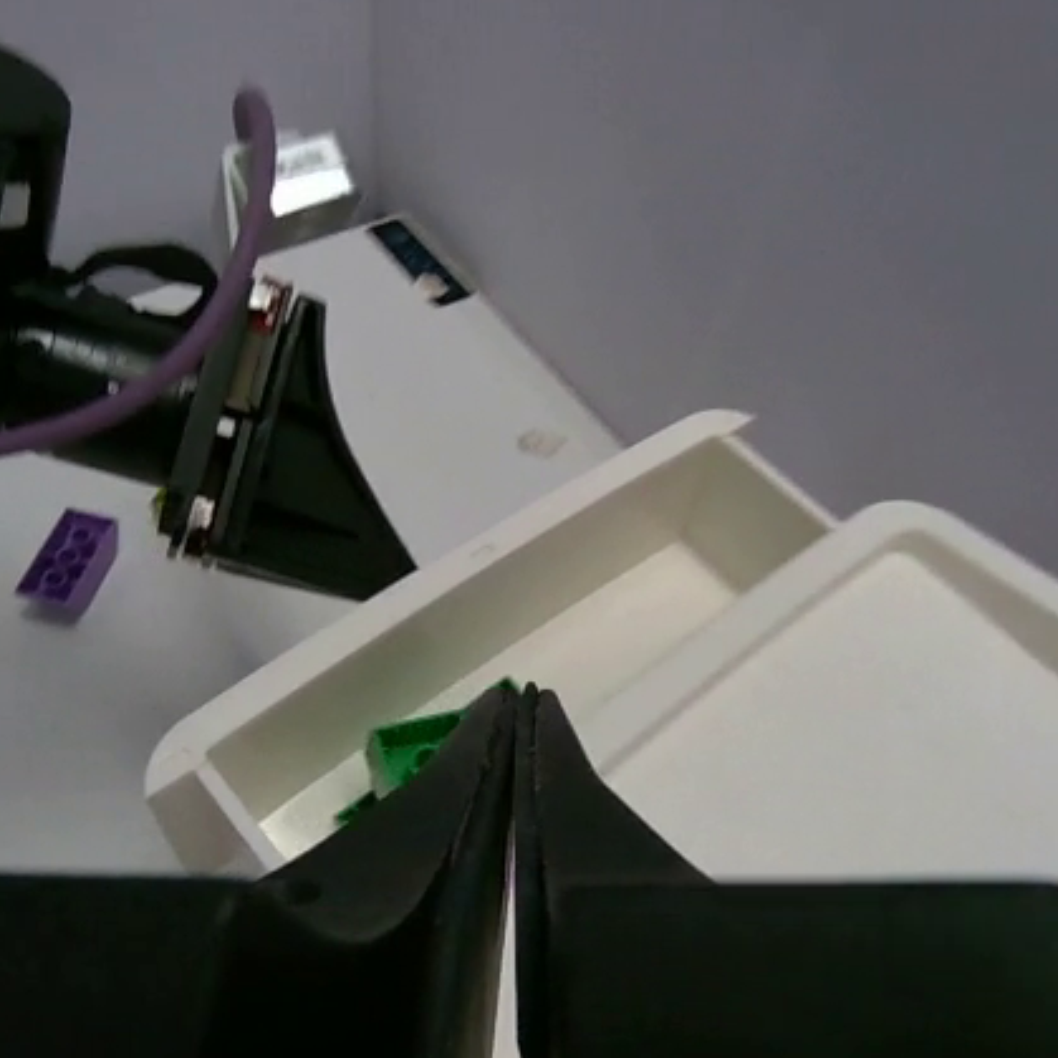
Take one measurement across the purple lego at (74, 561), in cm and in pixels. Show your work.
Physical size ≈ 3.8 cm
Edges: (45, 544), (102, 578)
Size in the image = √((102 − 45)² + (578 − 544)²) = 66 px
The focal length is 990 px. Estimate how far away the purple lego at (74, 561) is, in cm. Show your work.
Depth = focal length × physical size / size in the image = 990 × 3.8 / 66 = 57.0 cm
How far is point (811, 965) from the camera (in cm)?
3.2
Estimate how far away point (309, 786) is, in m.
0.351
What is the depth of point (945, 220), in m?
0.434
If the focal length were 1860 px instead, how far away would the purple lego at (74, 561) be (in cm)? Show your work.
Depth = focal length × physical size / size in the image = 1860 × 3.8 / 66 = 107.1 cm
